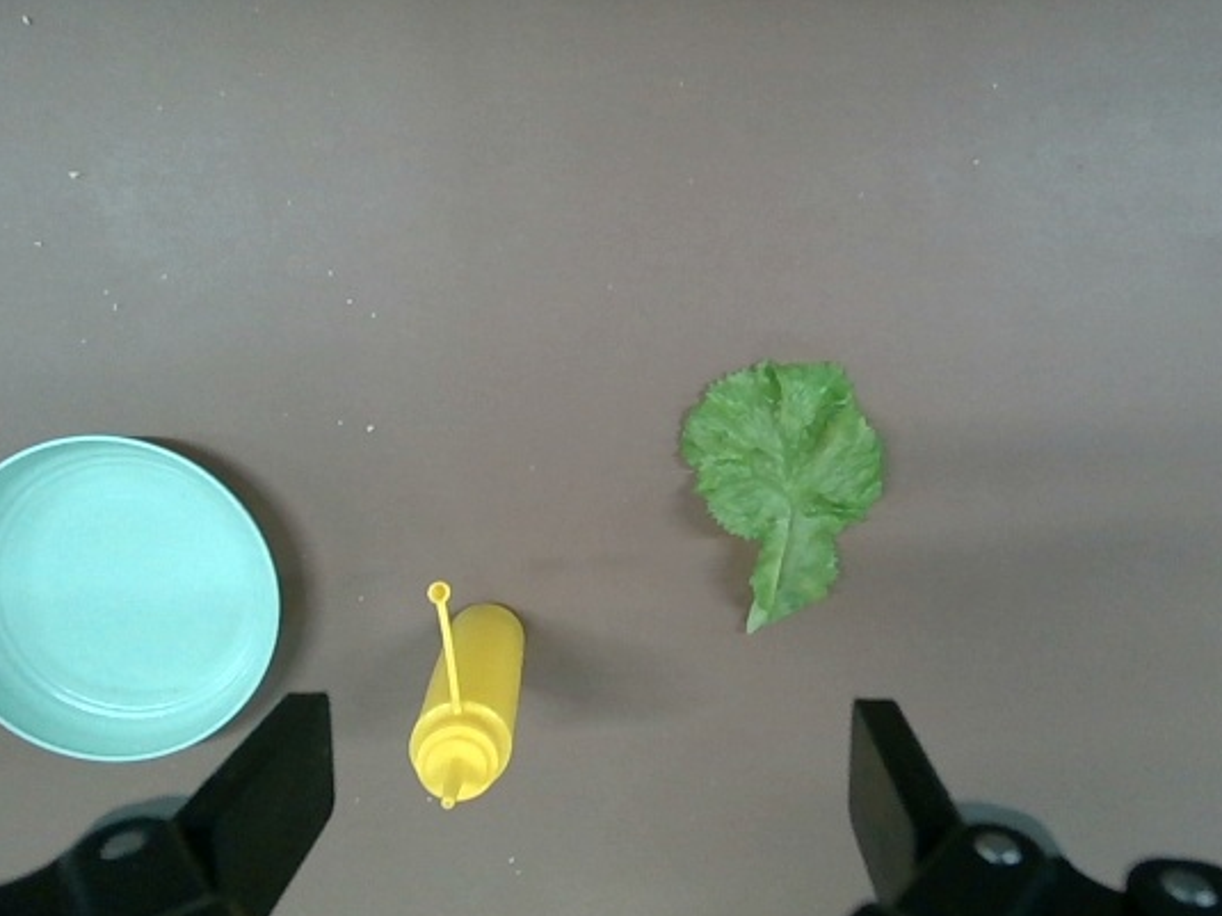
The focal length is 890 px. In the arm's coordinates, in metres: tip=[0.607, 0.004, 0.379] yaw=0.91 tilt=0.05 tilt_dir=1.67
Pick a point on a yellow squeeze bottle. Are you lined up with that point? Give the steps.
Yellow squeeze bottle: pixel (462, 734)
Going straight down, the gripper lands at: (615, 441)
Offset right in the image ≈ -0.071 m
Offset up in the image ≈ -0.114 m
Image right, in the arm's axes = (cos(yaw), sin(yaw)) = (cos(0.91), sin(0.91)) = (0.614, 0.790)
Image up, in the arm's axes = (-sin(yaw), cos(yaw)) = (-0.790, 0.614)
Move = offset right × image right + offset up × image up = -0.071 × (0.614, 0.790) + (-0.114) × (-0.790, 0.614) = (0.046, -0.126) m
Goal = tip + move = (0.607, 0.004) + (0.046, -0.126) = (0.653, -0.122) m
Distance to move = √(0.046² + (-0.126)²) = 0.134 m
Lined up (within 0.02 m)? 0.134 ≥ 0.02, so no
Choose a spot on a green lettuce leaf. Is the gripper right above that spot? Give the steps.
Green lettuce leaf: pixel (782, 451)
Going straight down, the gripper lands at: (615, 441)
Offset right in the image ≈ 0.101 m
Offset up in the image ≈ -0.006 m
Image right, in the arm's axes = (cos(yaw), sin(yaw)) = (cos(0.91), sin(0.91)) = (0.614, 0.790)
Image up, in the arm's axes = (-sin(yaw), cos(yaw)) = (-0.790, 0.614)
Move = offset right × image right + offset up × image up = 0.101 × (0.614, 0.790) + (-0.006) × (-0.790, 0.614) = (0.067, 0.076) m
Goal = tip + move = (0.607, 0.004) + (0.067, 0.076) = (0.674, 0.080) m
Distance to move = √(0.067² + 0.076²) = 0.101 m
Lined up (within 0.02 m)? 0.101 ≥ 0.02, so no
